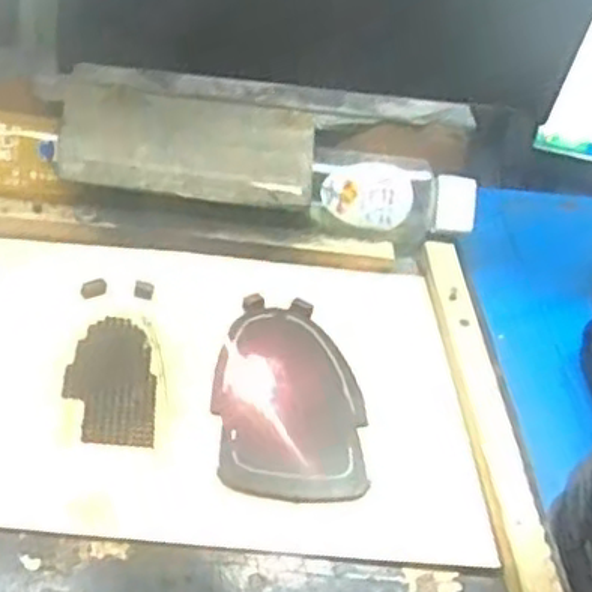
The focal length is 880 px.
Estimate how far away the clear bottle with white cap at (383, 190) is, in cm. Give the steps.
Opposite edges: (312, 186), (476, 208)
True span ≈ 12.9 cm
Apparent span = √((476 - 312)² + (208 - 186)²) = 165 px
Depth = focal length × true span / apparent span = 880 × 12.9 / 165 = 68.8 cm
